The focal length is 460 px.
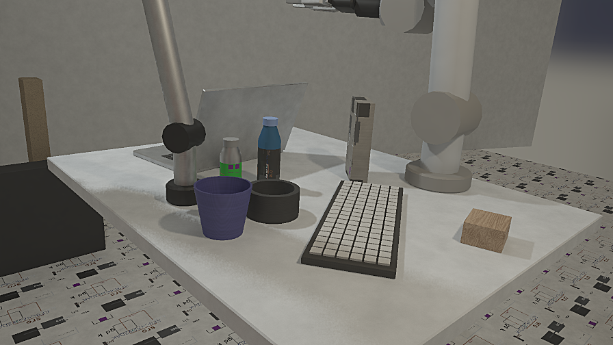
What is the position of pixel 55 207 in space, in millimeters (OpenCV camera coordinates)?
(-1233, 169, 2259)

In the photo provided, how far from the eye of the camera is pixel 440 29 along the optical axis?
919mm

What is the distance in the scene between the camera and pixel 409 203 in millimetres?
897

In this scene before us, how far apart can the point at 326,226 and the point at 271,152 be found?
0.234 m

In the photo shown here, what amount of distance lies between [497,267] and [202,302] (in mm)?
417

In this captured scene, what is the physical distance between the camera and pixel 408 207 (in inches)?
34.61

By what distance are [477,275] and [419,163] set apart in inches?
17.31

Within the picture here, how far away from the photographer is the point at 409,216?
0.833 metres

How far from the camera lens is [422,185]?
0.977 meters

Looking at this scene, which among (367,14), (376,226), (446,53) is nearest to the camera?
(376,226)

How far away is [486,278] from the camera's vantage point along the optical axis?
2.079ft

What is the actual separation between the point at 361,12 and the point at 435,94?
31.1 cm

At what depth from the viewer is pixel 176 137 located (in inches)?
30.84

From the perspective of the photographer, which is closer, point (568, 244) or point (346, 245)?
point (346, 245)

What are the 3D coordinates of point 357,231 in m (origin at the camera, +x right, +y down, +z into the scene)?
(0.080, 0.092, 0.726)

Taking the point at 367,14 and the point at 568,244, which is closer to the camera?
the point at 568,244

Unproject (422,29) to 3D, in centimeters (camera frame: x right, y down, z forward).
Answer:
(26.6, -32.7, 105.5)

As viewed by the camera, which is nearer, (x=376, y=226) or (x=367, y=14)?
(x=376, y=226)

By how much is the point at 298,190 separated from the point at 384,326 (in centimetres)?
32.4

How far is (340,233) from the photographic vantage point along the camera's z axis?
70.8 centimetres

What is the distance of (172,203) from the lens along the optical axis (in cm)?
81.6

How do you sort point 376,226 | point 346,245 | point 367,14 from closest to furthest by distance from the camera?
1. point 346,245
2. point 376,226
3. point 367,14

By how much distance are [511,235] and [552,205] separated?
0.734 feet
